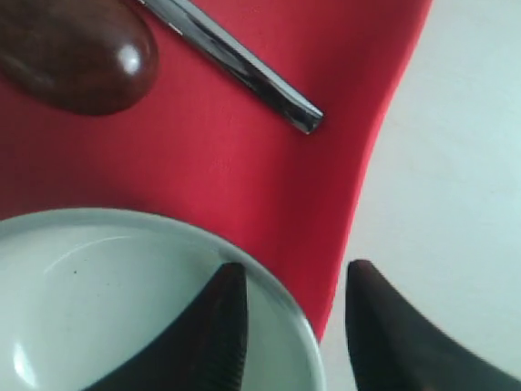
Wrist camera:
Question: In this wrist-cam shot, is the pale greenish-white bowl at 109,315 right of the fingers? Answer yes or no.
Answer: No.

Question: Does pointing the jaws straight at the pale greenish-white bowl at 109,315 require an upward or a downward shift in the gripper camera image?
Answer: Down.

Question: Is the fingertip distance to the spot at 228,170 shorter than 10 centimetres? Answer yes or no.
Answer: Yes.

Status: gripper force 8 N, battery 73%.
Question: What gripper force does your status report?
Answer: My gripper force is reported as 8 N.

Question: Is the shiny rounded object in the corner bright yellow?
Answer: No, it's dark brown.

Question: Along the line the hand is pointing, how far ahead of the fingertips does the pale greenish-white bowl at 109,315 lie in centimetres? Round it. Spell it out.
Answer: Four centimetres.

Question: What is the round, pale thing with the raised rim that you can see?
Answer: A bowl or dish.

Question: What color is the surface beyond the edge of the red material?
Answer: Whitish or pale grey.

